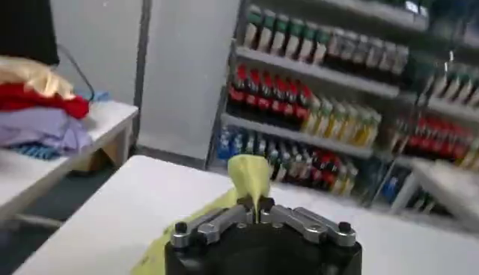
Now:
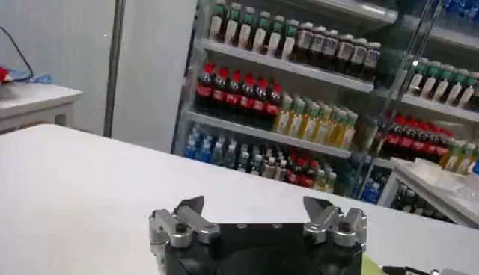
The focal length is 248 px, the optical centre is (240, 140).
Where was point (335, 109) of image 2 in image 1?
[360, 111]
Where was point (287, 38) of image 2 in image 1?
[319, 45]
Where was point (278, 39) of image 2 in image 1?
[310, 46]
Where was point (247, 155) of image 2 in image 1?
[275, 153]
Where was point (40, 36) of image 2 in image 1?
[71, 34]
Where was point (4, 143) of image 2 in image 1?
[120, 182]
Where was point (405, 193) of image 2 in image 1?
[421, 191]
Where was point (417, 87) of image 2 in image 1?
[441, 90]
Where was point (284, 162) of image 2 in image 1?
[310, 160]
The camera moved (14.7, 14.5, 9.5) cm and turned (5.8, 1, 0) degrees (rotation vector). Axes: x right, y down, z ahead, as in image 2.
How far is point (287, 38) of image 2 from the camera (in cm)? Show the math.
Match in image 1: (319, 45)
Lens distortion: small
Without the rotation = (319, 45) rotated by (-5.8, -1, 0) degrees = (312, 73)
Disparity in y = 73 − 38 = 35 px
Pixels from centre = 73 − 140 = -67 px
Depth = (focal length × move down − pixels from centre × move ahead) / disparity = (248 × 14.5 − (-67) × 9.5) / 35 = (3596 − (-636.5)) / 35 = 4232.5 / 35 = 120.9 cm
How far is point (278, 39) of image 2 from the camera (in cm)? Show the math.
Match in image 1: (310, 46)
Lens distortion: small
Without the rotation = (310, 46) rotated by (-5.8, -1, 0) degrees = (303, 74)
Disparity in y = 74 − 39 = 35 px
Pixels from centre = 74 − 140 = -66 px
Depth = (focal length × move down − pixels from centre × move ahead) / disparity = (248 × 14.5 − (-66) × 9.5) / 35 = (3596 − (-627)) / 35 = 4223 / 35 = 120.7 cm
